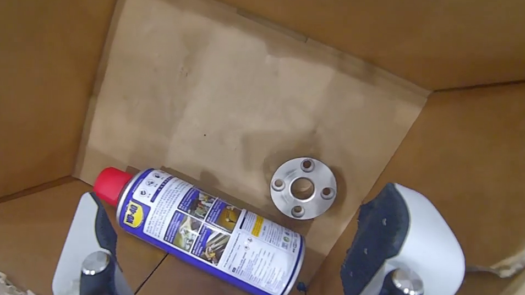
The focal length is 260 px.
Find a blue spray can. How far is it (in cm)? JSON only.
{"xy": [209, 233], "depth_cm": 21.2}
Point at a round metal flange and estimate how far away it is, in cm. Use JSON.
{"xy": [302, 186], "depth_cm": 24.2}
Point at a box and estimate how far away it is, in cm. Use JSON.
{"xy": [251, 82], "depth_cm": 23.6}
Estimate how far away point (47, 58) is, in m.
0.20
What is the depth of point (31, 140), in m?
0.22
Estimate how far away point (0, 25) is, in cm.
15.4
